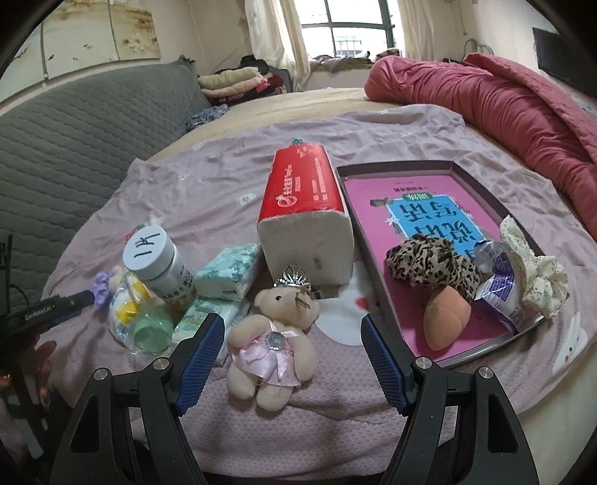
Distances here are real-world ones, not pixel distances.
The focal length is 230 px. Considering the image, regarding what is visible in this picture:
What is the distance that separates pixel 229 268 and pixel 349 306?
11.6 cm

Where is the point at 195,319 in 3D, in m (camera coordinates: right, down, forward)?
(-0.092, 0.060, 0.194)

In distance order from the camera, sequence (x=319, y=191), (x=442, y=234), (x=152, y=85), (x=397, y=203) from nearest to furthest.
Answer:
(x=319, y=191) → (x=442, y=234) → (x=397, y=203) → (x=152, y=85)

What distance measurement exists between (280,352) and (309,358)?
2.3cm

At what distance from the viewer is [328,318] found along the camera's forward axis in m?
0.20

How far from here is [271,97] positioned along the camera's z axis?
1.45 meters

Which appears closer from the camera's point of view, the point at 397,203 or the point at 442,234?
the point at 442,234

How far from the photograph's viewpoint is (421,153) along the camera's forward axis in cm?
39.1

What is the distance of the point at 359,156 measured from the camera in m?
0.41

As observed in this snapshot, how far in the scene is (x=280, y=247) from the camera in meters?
0.19

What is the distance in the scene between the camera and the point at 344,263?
0.21 meters

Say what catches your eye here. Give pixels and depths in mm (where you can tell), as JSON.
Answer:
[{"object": "rectangular tray", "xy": [496, 209]}, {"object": "leopard-print scrunchie", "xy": [432, 263], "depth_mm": 148}]

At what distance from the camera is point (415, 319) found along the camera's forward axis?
178mm

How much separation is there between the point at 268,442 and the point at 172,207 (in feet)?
1.45

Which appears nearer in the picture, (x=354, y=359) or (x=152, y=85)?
(x=354, y=359)

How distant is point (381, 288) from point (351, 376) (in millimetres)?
76

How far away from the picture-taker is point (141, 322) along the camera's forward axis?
18.3 cm

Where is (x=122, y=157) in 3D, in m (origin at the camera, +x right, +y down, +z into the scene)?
(-0.703, -0.400, 0.682)
